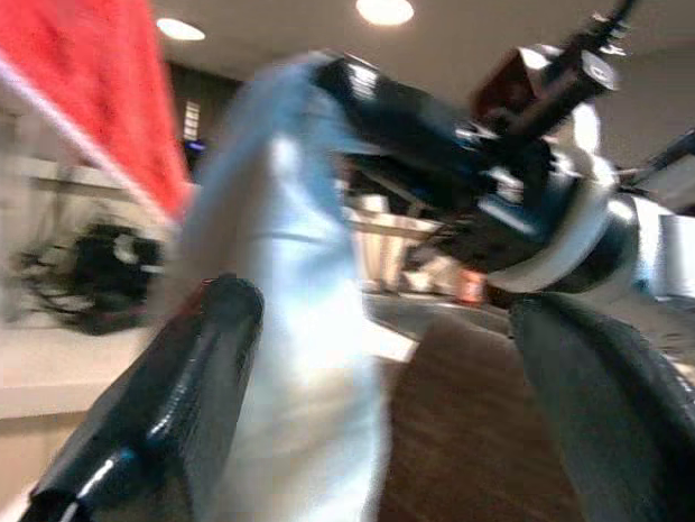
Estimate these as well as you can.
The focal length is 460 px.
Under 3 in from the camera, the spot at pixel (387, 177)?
Nope
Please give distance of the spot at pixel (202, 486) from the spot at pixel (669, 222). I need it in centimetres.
18.8 cm
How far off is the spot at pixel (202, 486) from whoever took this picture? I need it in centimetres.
6.7 cm
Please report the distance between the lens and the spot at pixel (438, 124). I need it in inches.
6.5 in
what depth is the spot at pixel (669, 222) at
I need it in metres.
0.176 m
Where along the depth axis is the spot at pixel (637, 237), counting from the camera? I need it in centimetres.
17.0 cm
